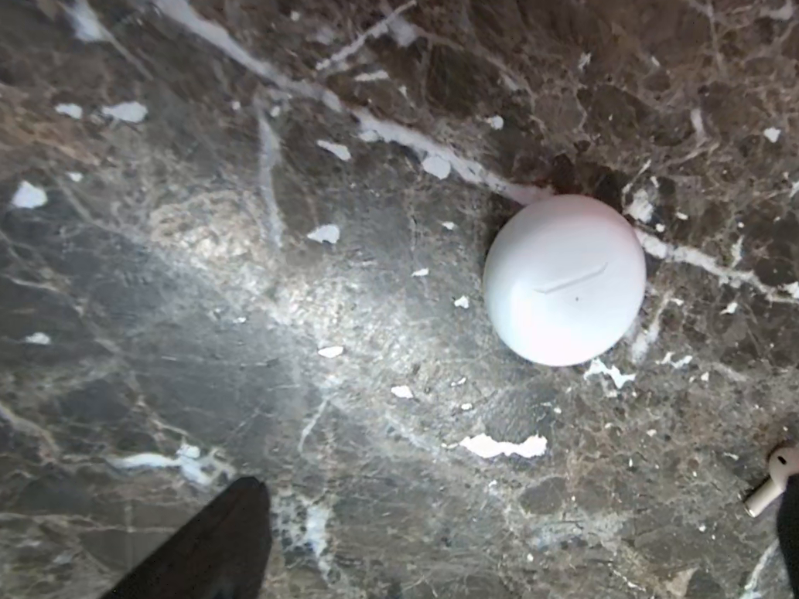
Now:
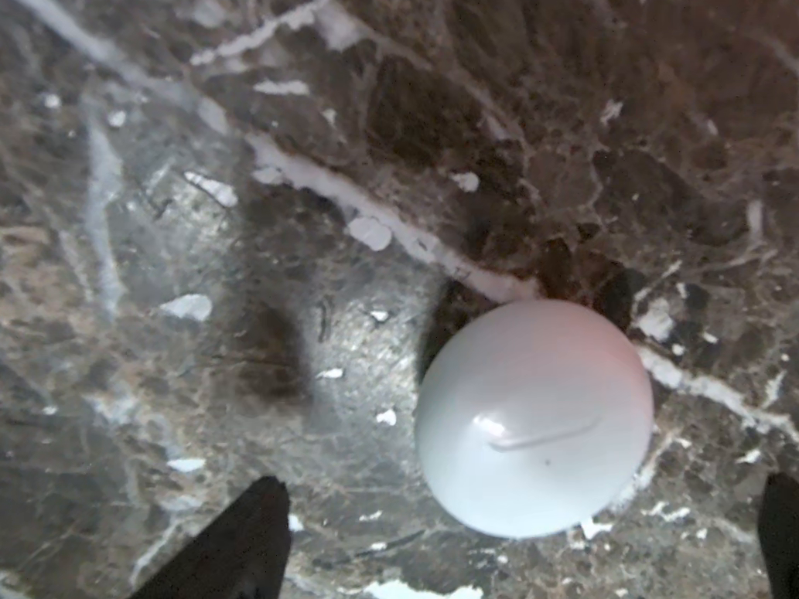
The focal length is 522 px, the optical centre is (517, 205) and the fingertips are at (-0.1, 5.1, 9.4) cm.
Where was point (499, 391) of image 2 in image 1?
[534, 252]
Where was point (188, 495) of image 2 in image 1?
[333, 376]
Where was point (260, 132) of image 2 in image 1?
[361, 107]
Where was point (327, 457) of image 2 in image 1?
[424, 337]
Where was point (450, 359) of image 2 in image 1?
[498, 245]
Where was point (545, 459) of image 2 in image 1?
[574, 296]
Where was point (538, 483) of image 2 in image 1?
[572, 315]
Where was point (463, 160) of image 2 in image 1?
[491, 108]
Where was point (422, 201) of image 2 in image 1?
[468, 140]
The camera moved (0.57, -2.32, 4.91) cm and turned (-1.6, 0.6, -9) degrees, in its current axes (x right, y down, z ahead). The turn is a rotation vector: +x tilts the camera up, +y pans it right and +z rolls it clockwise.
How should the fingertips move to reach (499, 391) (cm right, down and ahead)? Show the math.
In image 1: (534, 252)
Lens distortion: small
Corrected for the turn = (534, 252) rotated by (1.6, -0.6, 9) degrees = (522, 239)
Disparity in y = 239 − 391 = -152 px
Pixels from centre = 239 − 205 = 34 px
Depth = (focal length × move down − pixels from centre × move ahead) / disparity = (522 × (-2.32) − 34 × 4.91) / (-152) = (-1211.04 − 166.94) / (-152) = -1377.98 / (-152) = 9.1 cm
Right of the camera ≈ -0.3 cm
Down from the camera ≈ 3.0 cm
From the fingertips = (right, down, depth) − fingertips = (-0.3, 3.0, 9.1) − (-0.1, 5.1, 9.4) = (-0.2, -2.1, -0.3) cm
Between the fingers? no
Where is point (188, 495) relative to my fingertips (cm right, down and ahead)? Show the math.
In image 1: (333, 376)
Lens distortion: small
Corrected for the turn = (333, 376) rotated by (1.6, -0.6, 9) degrees = (305, 330)
Disparity in y = 330 − 495 = -165 px
Pixels from centre = 330 − 205 = 125 px
Depth = (focal length × move down − pixels from centre × move ahead) / disparity = (522 × (-2.32) − 125 × 4.91) / (-165) = (-1211.04 − 613.75) / (-165) = -1824.79 / (-165) = 11.1 cm
Right of the camera ≈ -7.0 cm
Down from the camera ≈ 5.8 cm
From the fingertips = (right, down, depth) − fingertips = (-7.0, 5.8, 11.1) − (-0.1, 5.1, 9.4) = (-6.9, 0.7, 1.7) cm
Between the fingers? no
